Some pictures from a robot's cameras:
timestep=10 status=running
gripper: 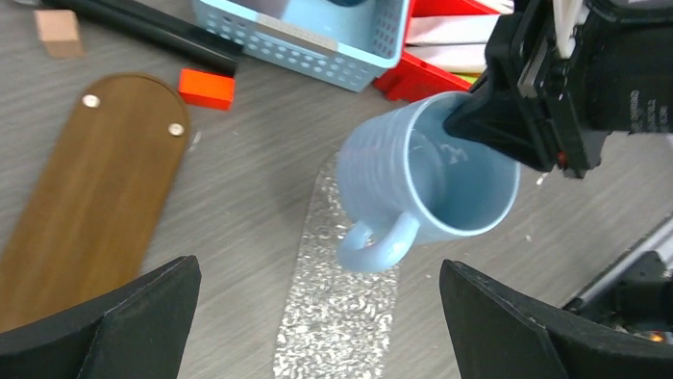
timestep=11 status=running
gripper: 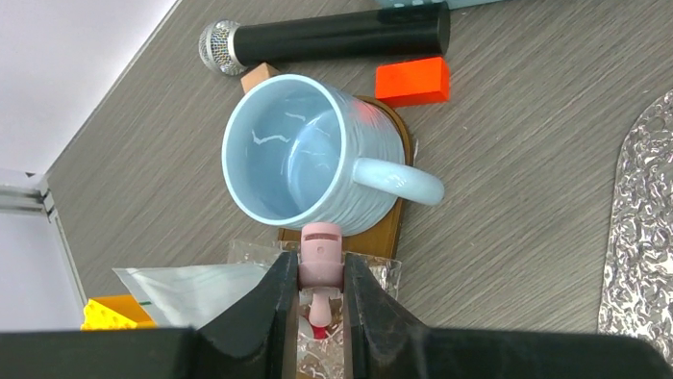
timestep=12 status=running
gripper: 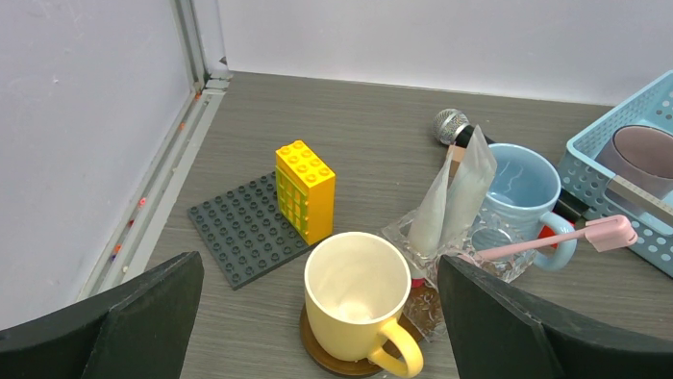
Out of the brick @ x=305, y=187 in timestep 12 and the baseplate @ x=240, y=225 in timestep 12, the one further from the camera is the baseplate.
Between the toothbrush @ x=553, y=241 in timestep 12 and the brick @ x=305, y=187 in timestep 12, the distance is 9 inches.
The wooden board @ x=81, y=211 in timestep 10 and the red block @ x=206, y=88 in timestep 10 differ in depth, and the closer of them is the wooden board.
